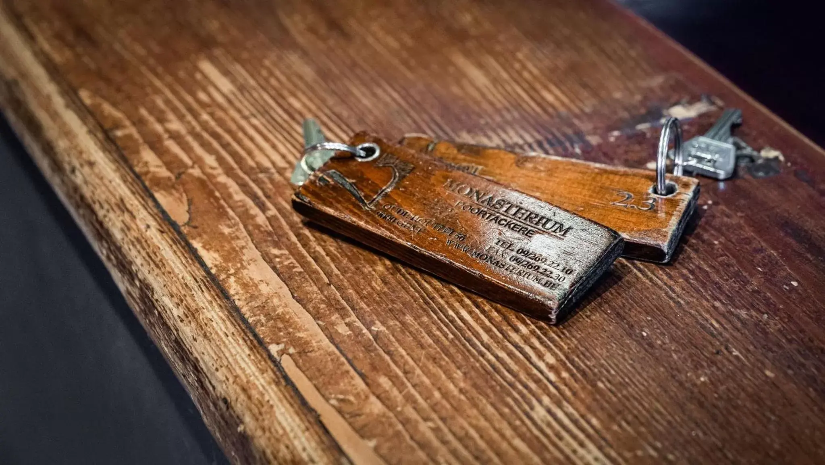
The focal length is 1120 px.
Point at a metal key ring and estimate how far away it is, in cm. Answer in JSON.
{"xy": [663, 153], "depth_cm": 39.2}
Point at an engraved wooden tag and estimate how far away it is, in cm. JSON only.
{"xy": [460, 227], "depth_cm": 38.4}
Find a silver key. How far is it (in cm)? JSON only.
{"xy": [714, 149], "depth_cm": 43.8}
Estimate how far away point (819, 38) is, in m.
0.522
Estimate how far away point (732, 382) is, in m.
0.356
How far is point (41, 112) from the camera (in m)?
0.468
